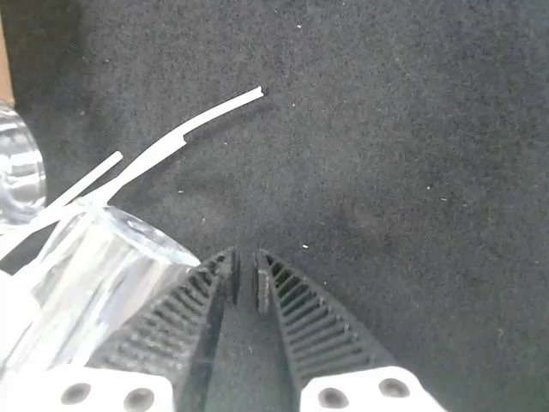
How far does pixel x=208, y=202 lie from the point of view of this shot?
Close to 15.9 centimetres.

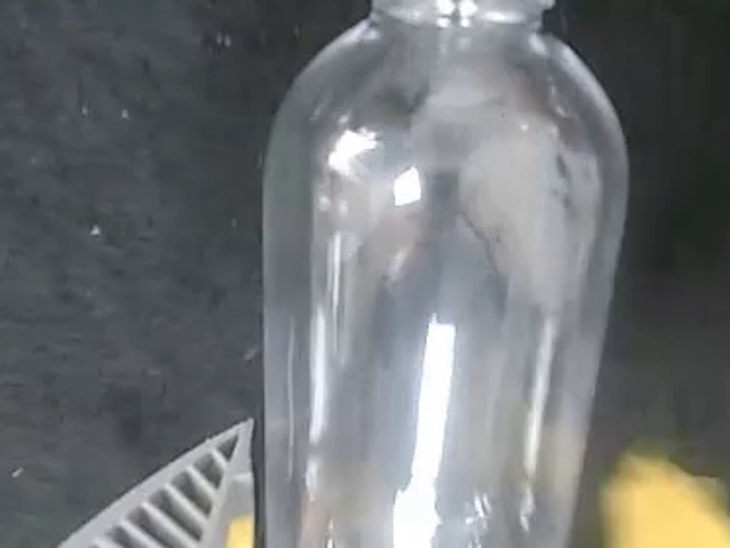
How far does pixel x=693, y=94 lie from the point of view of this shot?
Close to 13.5 centimetres.

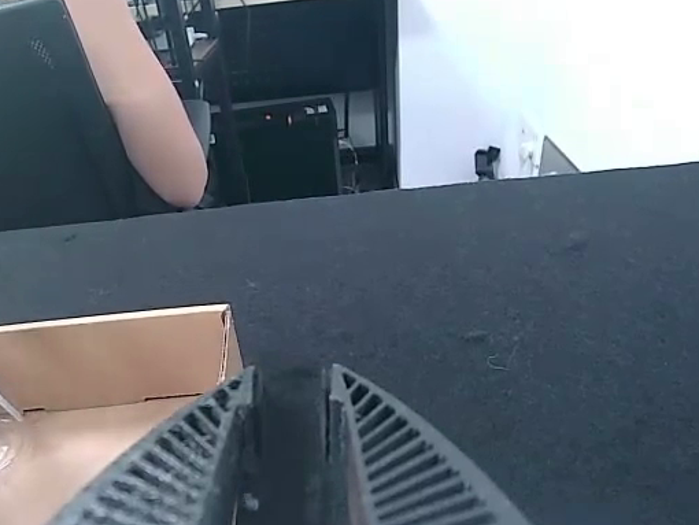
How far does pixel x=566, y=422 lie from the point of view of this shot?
Close to 25.0 centimetres.

